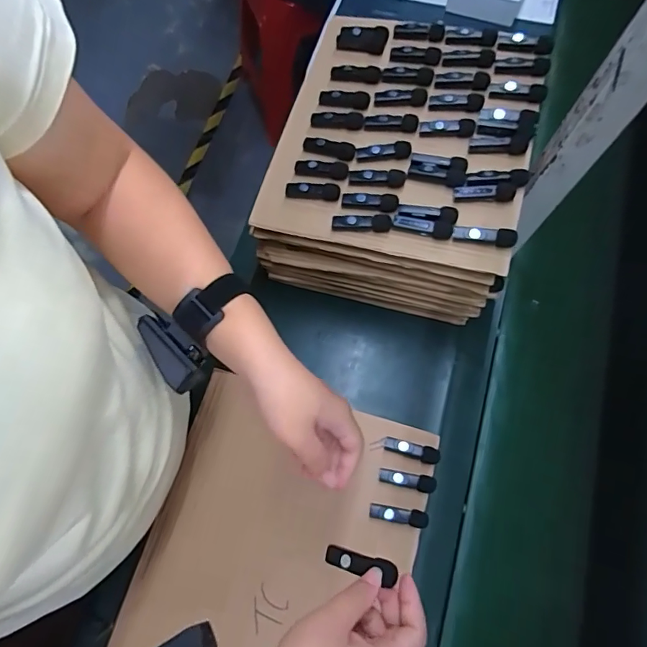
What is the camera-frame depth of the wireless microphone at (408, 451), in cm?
55.8
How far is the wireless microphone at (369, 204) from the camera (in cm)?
52.6
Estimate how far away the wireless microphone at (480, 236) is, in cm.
49.6
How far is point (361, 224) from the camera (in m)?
0.513
